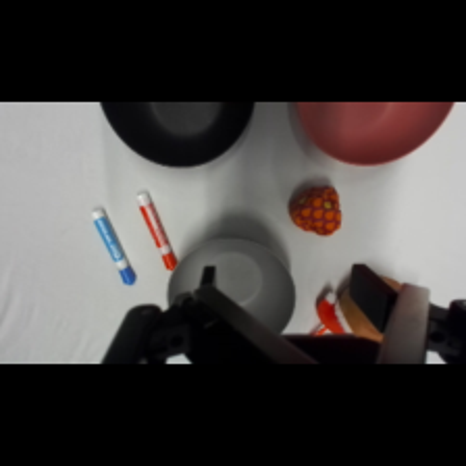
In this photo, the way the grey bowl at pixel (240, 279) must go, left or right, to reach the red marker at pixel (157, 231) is left.
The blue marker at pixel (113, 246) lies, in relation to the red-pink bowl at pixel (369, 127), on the left side of it in the image.
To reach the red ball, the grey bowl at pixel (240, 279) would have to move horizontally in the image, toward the right.
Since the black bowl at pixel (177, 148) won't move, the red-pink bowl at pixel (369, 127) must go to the left in the image to meet it.
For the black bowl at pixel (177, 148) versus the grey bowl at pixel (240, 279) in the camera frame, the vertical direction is up.
